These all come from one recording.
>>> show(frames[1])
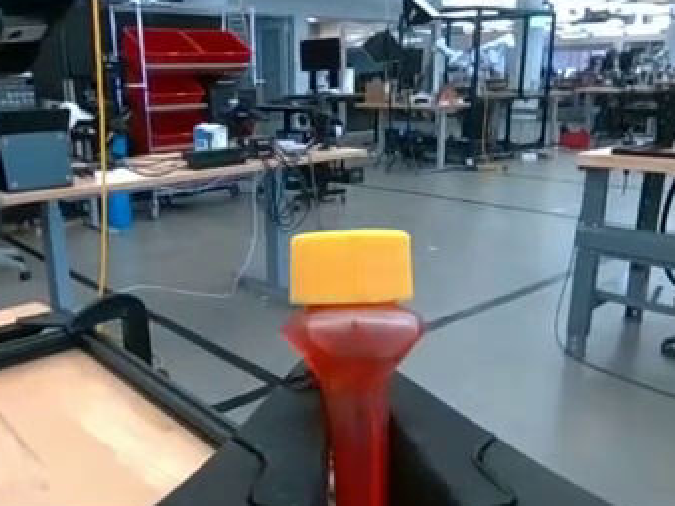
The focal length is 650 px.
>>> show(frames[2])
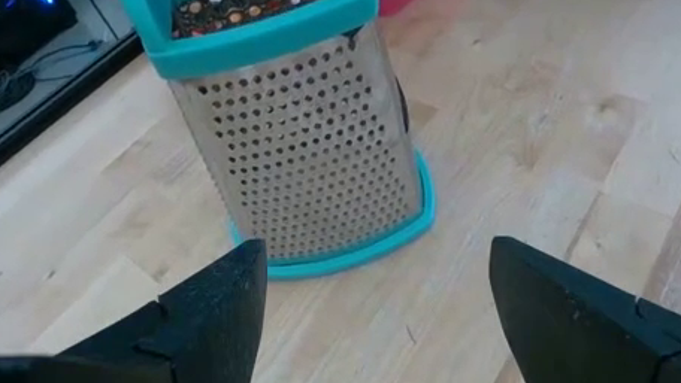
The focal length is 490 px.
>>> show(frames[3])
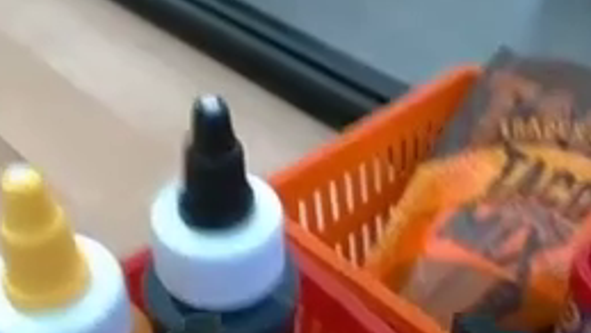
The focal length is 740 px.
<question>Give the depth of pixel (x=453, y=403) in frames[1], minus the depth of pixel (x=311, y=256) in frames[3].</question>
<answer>2.11 m</answer>
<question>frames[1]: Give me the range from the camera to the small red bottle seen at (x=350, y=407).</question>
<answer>about 0.09 m</answer>
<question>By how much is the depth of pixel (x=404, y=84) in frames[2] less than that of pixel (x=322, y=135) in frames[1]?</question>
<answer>2.73 m</answer>
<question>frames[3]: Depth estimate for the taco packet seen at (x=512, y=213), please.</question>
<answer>about 0.23 m</answer>
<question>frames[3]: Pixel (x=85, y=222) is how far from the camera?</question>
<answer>about 0.28 m</answer>
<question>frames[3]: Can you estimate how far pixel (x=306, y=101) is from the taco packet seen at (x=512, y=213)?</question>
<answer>about 0.14 m</answer>
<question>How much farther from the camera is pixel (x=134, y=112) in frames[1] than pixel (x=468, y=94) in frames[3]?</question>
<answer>4.43 m</answer>
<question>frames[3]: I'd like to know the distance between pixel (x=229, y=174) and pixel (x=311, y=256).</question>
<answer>about 0.06 m</answer>
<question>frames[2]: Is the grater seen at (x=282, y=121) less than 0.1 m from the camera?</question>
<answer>no</answer>
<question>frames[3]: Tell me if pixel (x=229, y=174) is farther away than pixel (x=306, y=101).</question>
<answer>no</answer>
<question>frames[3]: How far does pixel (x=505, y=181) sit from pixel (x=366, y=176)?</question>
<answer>about 0.04 m</answer>
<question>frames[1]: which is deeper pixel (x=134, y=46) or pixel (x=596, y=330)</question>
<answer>pixel (x=134, y=46)</answer>
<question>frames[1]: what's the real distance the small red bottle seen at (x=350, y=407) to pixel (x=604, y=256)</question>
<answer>about 2.70 m</answer>
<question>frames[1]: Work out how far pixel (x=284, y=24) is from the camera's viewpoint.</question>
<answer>about 5.66 m</answer>
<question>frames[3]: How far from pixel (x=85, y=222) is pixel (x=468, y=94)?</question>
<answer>about 0.15 m</answer>
